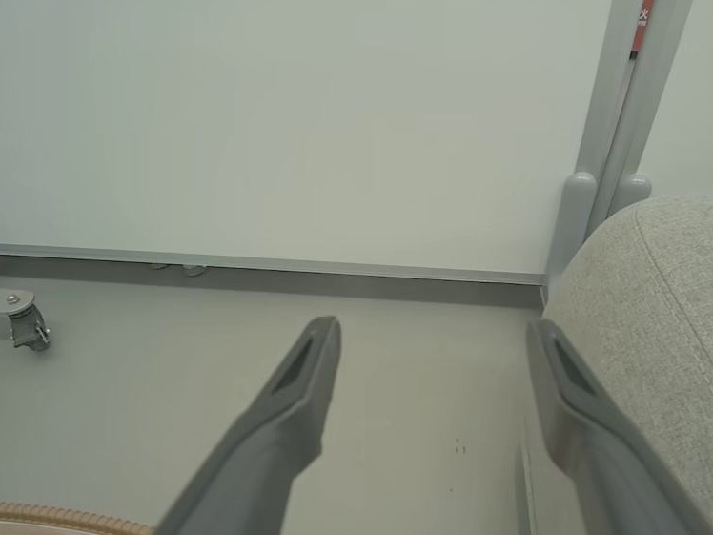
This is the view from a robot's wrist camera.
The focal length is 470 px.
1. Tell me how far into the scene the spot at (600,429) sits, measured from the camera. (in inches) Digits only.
2.8
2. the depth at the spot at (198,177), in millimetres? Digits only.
661
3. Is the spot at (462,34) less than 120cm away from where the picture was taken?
yes
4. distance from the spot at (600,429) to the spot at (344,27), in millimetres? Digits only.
535
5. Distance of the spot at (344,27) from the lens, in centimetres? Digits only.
52.1
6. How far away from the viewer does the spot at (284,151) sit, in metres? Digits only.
0.616
